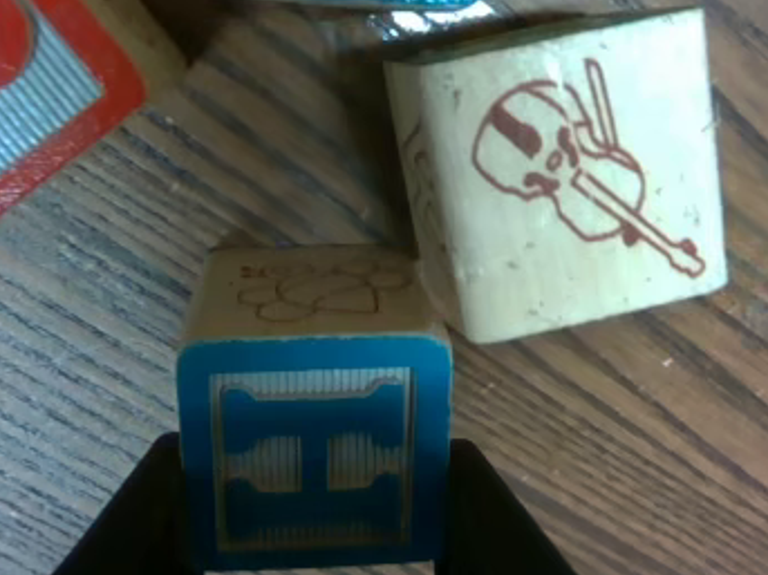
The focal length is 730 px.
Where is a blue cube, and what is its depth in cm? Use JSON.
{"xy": [314, 361], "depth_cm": 7.8}
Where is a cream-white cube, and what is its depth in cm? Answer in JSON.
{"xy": [554, 115], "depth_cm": 7.3}
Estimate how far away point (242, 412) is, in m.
0.079
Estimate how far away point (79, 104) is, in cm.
6.9
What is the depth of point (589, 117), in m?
0.073
